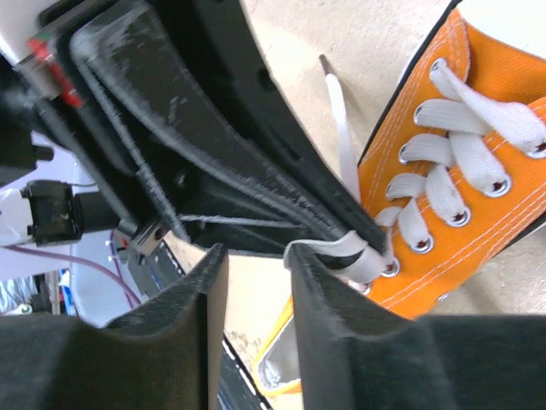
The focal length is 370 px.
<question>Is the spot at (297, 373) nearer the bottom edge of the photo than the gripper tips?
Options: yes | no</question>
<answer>yes</answer>
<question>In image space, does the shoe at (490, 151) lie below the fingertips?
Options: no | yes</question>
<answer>no</answer>
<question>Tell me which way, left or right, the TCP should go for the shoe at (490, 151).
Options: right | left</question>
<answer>right</answer>
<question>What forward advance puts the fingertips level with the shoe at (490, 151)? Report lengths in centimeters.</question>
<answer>1.0 cm</answer>
